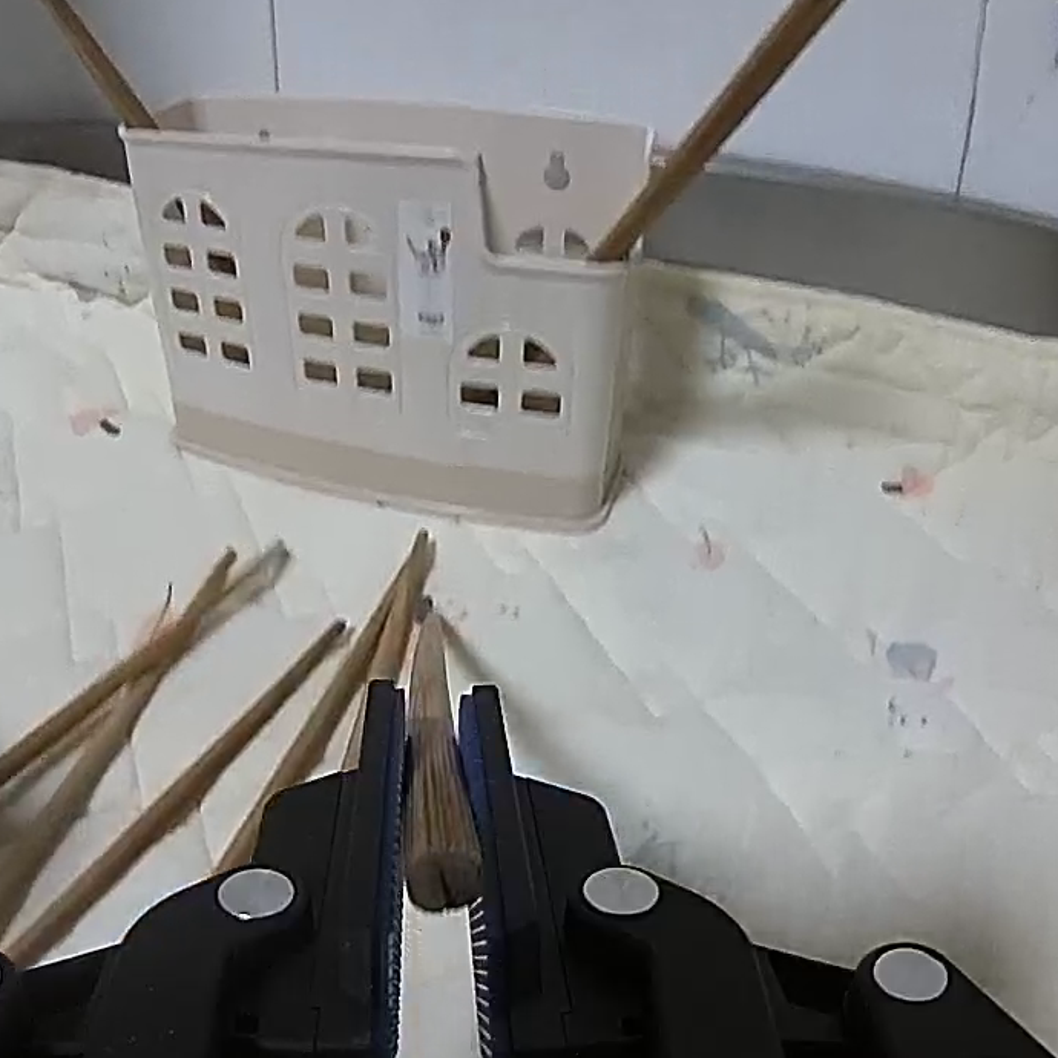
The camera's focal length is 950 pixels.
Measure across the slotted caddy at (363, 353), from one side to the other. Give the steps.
Physical span ≈ 15.5 cm
Opposite edges: (348, 492), (391, 104)
Span in the image = sqrt((391 - 348)^2 + (492 - 104)^2) = 390 px
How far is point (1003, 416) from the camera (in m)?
0.365
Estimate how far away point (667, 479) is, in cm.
38.2
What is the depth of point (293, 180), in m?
0.307
